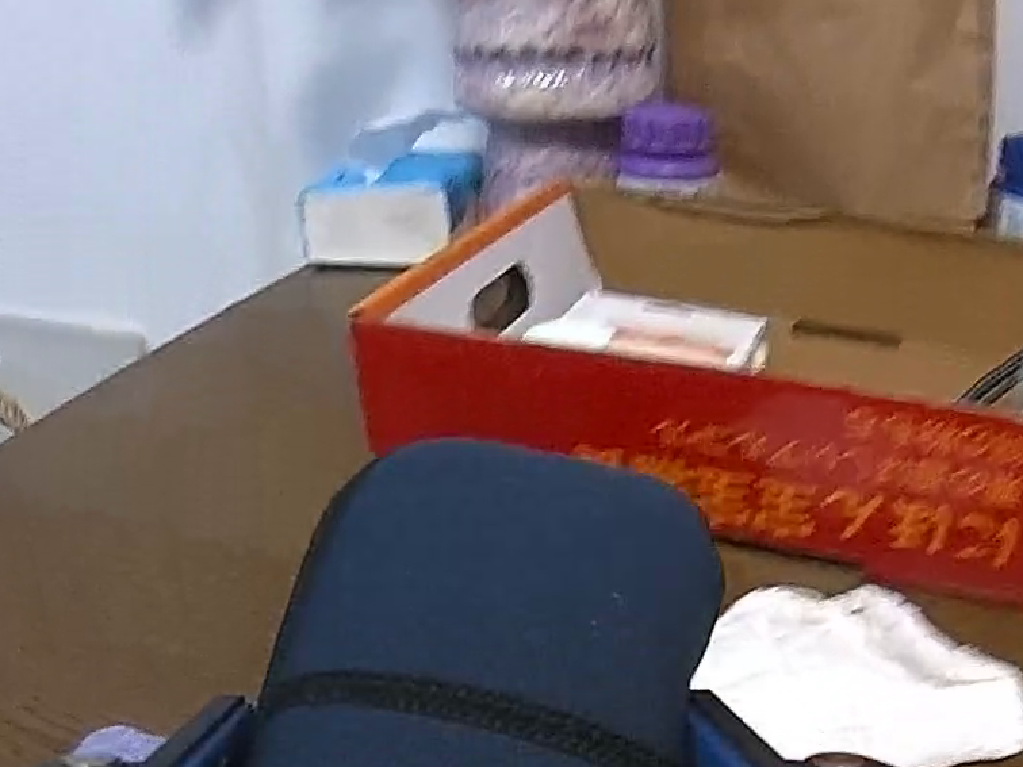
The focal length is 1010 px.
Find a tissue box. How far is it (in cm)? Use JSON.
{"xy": [397, 217], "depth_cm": 62.2}
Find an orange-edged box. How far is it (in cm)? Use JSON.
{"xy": [849, 448], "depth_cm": 29.7}
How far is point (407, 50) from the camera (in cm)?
73.2
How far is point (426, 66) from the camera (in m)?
0.73
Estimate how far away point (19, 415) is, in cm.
116.3
